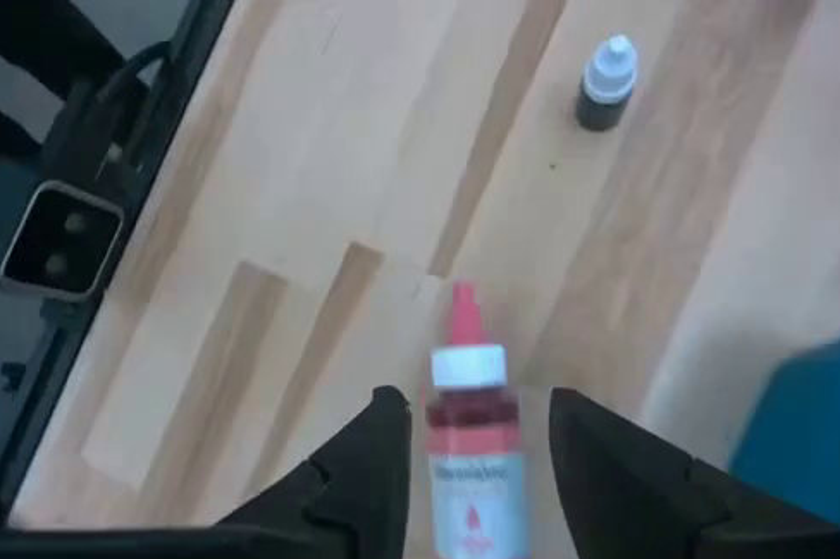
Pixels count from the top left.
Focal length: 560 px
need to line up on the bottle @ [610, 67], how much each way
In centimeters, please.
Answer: To center the bottle @ [610, 67] on the tool axis, the gripper moves 5.1 centimetres to the right and 6.7 centimetres up.
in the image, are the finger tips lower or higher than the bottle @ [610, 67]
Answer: The finger tips are lower in the image.
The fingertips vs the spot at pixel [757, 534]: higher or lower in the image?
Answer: In the image, the fingertips appear higher than the spot at pixel [757, 534].
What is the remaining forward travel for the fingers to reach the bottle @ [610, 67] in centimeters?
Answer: The forward offset of the bottle @ [610, 67] from the gripper's fingertips along the approach axis is 11.0 centimetres.
